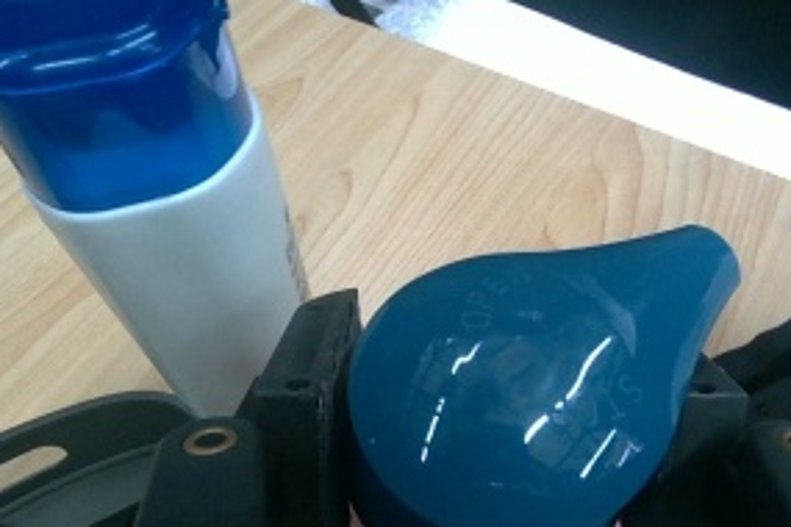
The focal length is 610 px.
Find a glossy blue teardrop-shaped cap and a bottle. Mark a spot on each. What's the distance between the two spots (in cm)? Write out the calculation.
Glossy blue teardrop-shaped cap: pixel (525, 359), depth ≈ 7.5 cm
Bottle: pixel (95, 70), depth ≈ 6.7 cm
Difference in the image plane ≈ 5.9 cm
Depth difference = 7.5 - 6.7 = 0.8 cm
Straight-line distance = √(difference in the image plane² + depth difference²) = √(5.9² + 0.8²) = 6.0 cm
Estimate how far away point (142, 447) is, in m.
0.205
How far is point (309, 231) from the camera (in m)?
0.266
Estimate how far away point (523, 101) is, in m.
0.314
